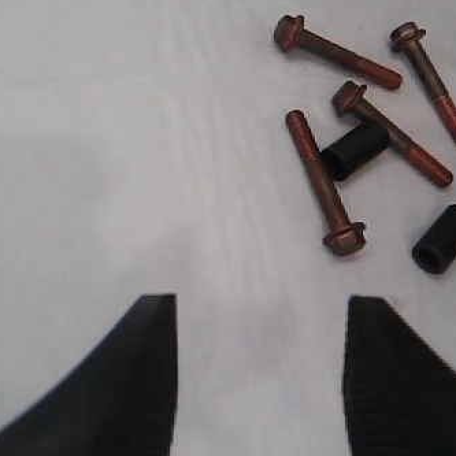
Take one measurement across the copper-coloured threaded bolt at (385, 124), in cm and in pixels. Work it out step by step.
Real span ~ 7.3 cm
Opposite edges: (338, 90), (451, 172)
Span in pixels = sqrt((451 - 338)**2 + (172 - 90)**2) = 140 px
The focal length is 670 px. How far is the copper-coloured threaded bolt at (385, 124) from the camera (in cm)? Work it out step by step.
Depth = focal length * real span / span in pixels = 670 * 7.3 / 140 = 34.9 cm
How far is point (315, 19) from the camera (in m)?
0.39
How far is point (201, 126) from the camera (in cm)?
32.8
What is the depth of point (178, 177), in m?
0.31
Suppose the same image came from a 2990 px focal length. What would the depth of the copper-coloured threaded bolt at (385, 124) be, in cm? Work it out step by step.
Depth = focal length * real span / span in pixels = 2990 * 7.3 / 140 = 155.9 cm
